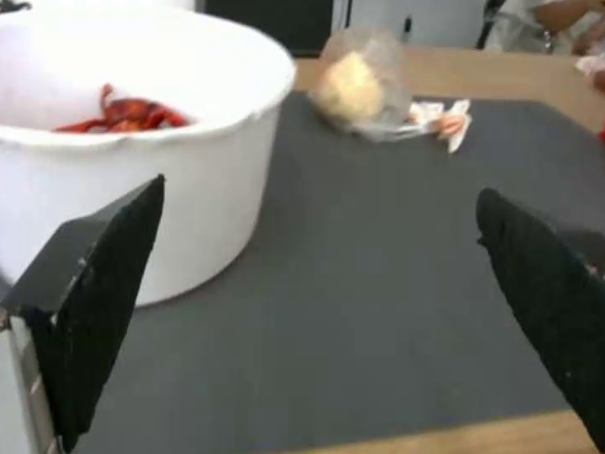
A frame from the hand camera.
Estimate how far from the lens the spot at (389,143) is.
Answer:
43.8cm
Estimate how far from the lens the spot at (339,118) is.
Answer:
43.1cm
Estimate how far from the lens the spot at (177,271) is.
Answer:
22.7cm
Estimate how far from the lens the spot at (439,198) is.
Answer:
37.0cm
